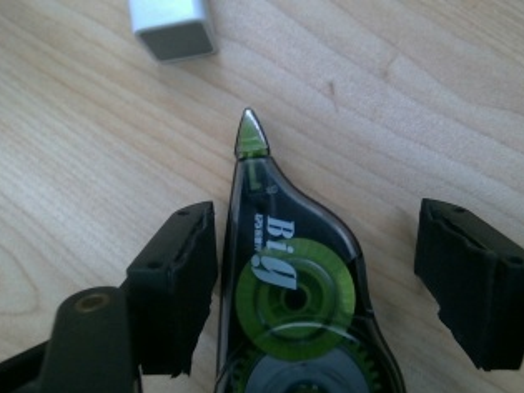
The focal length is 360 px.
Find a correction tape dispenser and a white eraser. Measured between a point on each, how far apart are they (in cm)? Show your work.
Correction tape dispenser: pixel (293, 292), depth ≈ 9.1 cm
White eraser: pixel (172, 25), depth ≈ 9.4 cm
Difference across the image ≈ 7.6 cm
Depth difference = 9.4 - 9.1 = 0.3 cm
Straight-line distance = √(difference across the image² + depth difference²) = √(7.6² + 0.3²) = 7.6 cm
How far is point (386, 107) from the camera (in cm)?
11.2
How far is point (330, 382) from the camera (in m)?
0.07
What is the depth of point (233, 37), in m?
0.11
